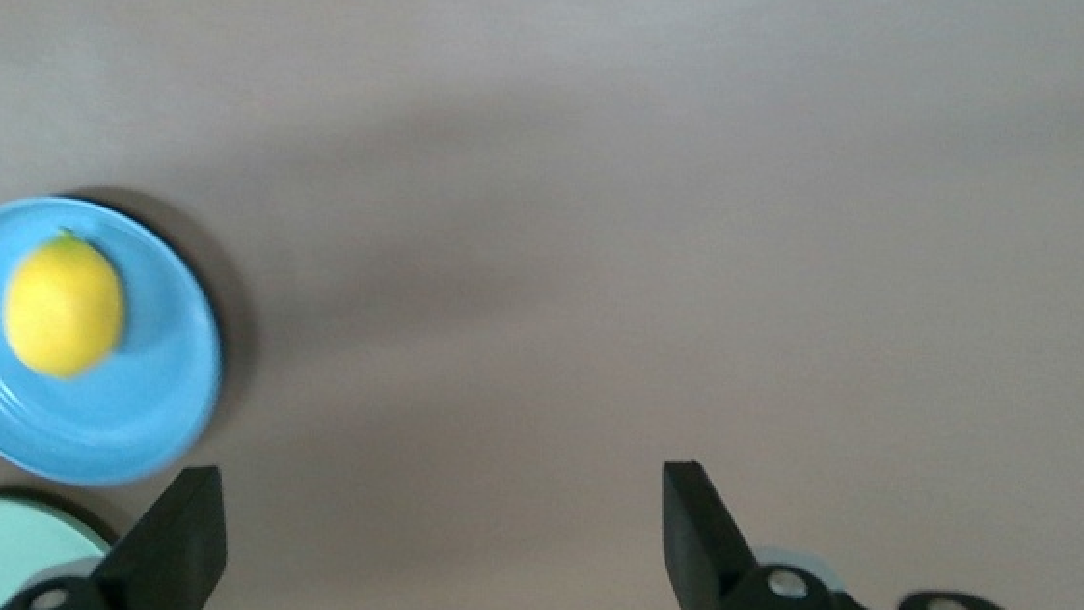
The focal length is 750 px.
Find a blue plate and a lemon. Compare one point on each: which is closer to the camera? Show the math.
Blue plate: at (155, 412), depth ≈ 50.3 cm
Lemon: at (60, 305), depth ≈ 43.5 cm
Comparison: 43.5 < 50.3
Closer: lemon
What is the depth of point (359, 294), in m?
0.490
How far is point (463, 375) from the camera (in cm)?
49.5
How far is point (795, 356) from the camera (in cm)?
47.7
